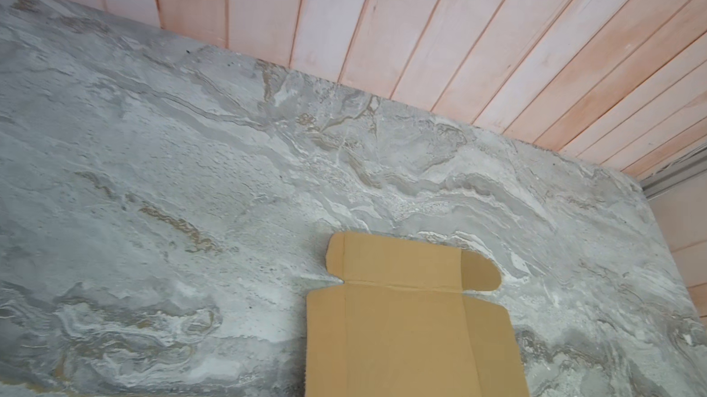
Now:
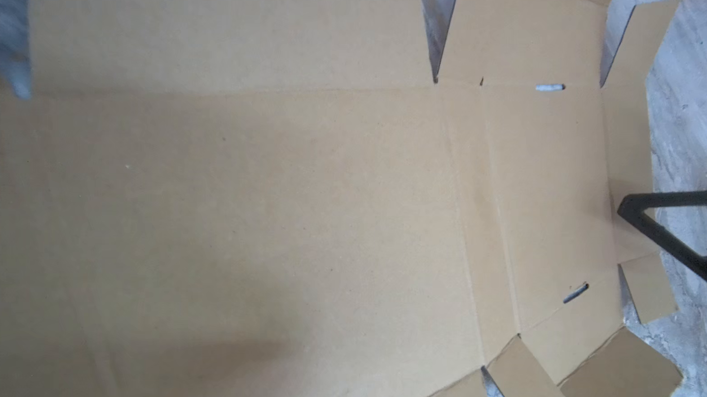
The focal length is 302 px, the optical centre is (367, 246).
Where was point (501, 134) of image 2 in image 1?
[465, 364]
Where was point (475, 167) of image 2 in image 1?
[451, 393]
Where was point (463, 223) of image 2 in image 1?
out of view
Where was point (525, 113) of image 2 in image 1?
[480, 344]
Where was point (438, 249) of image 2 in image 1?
out of view
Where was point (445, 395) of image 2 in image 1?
out of view
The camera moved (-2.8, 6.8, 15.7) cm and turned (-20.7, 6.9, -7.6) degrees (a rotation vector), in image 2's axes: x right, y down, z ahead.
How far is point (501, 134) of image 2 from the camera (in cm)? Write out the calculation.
In image 1: (465, 364)
Lens distortion: small, but non-square pixels can throw off triangulation
Depth by eye ≈ 18.0 cm
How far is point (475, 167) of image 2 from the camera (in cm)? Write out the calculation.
In image 1: (451, 393)
Lens distortion: small, but non-square pixels can throw off triangulation
Depth by eye ≈ 16.8 cm
